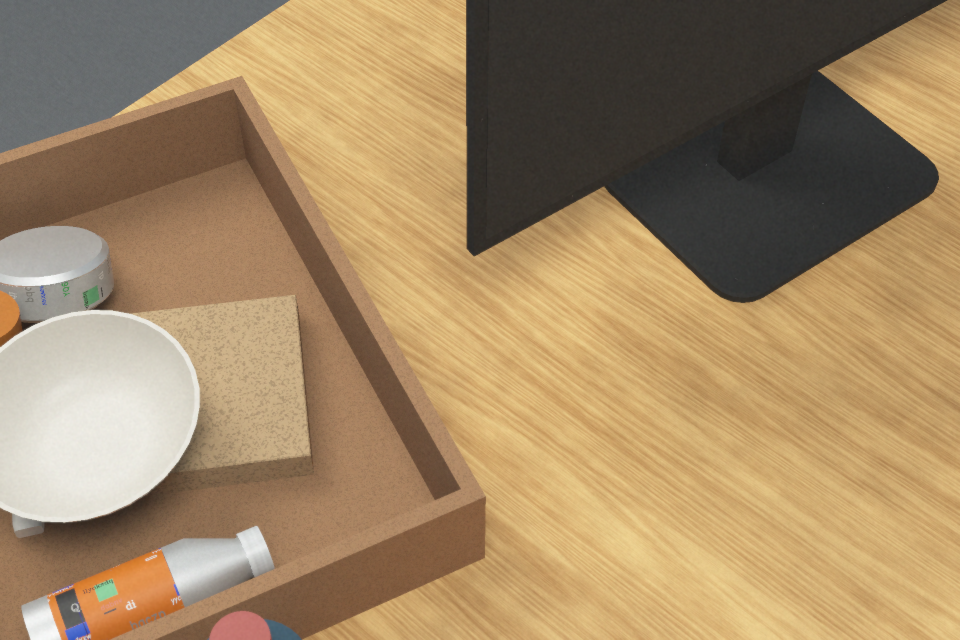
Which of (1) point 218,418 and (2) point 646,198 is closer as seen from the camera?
(1) point 218,418

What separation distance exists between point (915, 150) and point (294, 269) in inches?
19.08

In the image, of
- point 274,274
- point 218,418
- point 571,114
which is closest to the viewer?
point 571,114

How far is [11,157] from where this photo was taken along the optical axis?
0.98 meters

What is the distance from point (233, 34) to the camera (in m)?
2.20

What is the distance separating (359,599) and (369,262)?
0.916 feet

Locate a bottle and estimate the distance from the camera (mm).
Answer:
(147, 588), 801 mm

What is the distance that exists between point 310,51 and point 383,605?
509mm

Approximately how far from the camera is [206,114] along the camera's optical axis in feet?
3.37

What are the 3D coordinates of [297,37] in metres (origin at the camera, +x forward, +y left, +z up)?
(1.170, 0.153, 0.237)

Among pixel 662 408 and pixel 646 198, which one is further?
pixel 646 198

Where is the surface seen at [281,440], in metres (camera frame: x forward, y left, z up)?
(0.891, 0.127, -0.077)

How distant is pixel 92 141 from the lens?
99.7 cm

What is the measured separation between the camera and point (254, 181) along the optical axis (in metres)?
1.06

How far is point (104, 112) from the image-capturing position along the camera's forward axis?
82.29 inches

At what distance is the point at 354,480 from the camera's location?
90.2cm

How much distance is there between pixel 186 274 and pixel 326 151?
0.16 m

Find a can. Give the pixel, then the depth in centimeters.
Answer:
(55,271), 93.3 centimeters

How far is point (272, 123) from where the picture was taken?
43.58 inches
